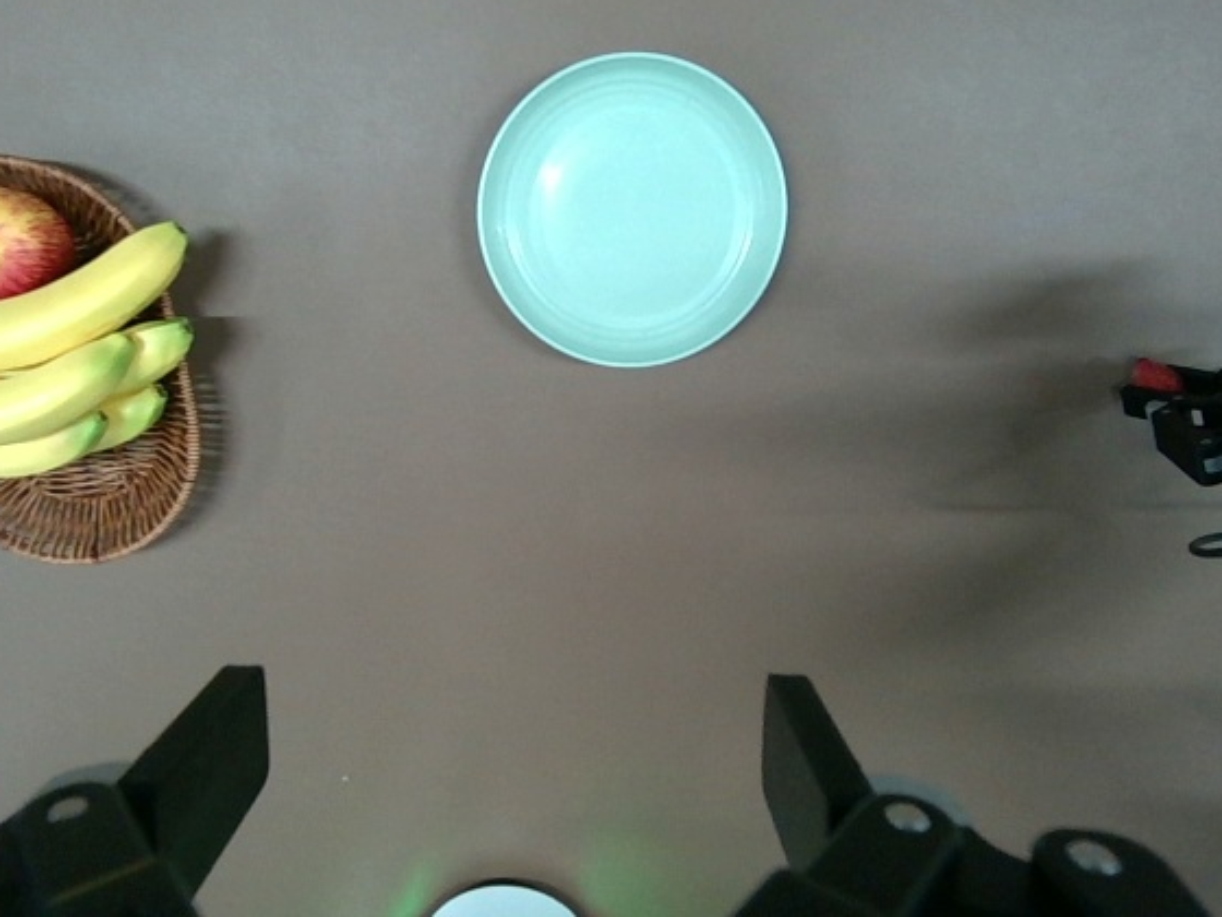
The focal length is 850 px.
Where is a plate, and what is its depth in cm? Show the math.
Position in the image: (633, 184)
Opposite edges: (632, 53), (632, 365)
Span in pixels = 365 - 53 = 312 px
Actual span ≈ 19.8 cm
Depth = focal length × actual span / span in pixels = 850 × 19.8 / 312 = 53.9 cm
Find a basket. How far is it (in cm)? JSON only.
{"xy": [99, 507], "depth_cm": 60.8}
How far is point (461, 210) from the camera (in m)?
0.569
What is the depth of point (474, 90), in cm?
55.0
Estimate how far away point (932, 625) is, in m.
0.642
